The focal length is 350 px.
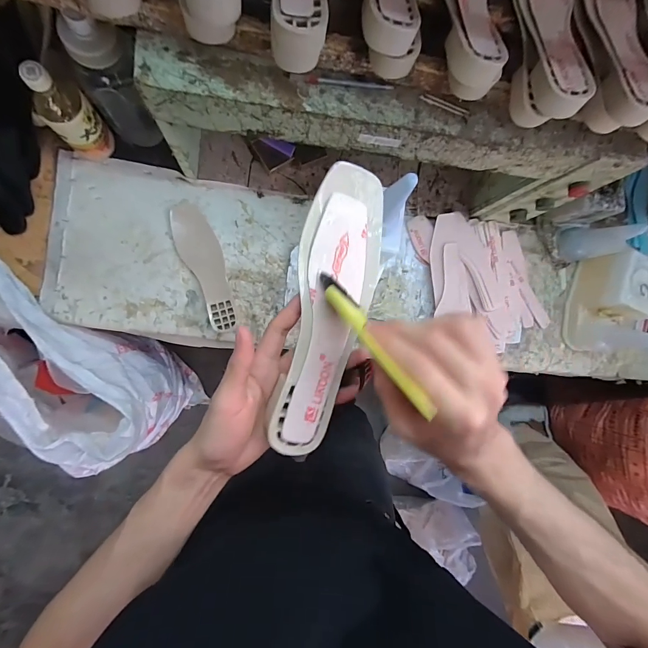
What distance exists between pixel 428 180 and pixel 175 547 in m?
0.73

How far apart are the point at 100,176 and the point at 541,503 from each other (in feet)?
2.62

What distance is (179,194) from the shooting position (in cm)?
65.0

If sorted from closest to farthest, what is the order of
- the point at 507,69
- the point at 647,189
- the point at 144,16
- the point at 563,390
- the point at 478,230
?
the point at 144,16 < the point at 507,69 < the point at 478,230 < the point at 647,189 < the point at 563,390

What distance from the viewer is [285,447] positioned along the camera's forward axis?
304 millimetres

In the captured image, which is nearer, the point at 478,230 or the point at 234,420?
the point at 234,420

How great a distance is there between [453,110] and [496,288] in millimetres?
394

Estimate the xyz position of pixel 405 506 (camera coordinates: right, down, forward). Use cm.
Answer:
(33.6, 74.8, 143.6)

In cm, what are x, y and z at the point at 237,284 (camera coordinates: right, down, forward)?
(-16.7, -7.7, 67.4)

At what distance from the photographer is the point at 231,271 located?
0.67 m

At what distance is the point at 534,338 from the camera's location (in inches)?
30.39

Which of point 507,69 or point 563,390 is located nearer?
point 507,69

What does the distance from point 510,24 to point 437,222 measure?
326 millimetres

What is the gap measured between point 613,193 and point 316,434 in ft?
2.44

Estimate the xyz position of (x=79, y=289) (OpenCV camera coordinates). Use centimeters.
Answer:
(-44.3, -6.2, 63.3)

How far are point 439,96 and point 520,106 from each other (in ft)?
0.31

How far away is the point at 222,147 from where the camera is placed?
65.6cm

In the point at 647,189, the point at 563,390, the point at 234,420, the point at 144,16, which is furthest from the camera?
the point at 563,390

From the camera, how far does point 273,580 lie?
0.29 meters

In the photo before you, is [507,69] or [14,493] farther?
[14,493]

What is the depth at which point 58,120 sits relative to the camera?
51.4 centimetres

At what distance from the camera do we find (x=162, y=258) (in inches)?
25.83

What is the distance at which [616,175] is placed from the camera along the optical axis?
512 mm
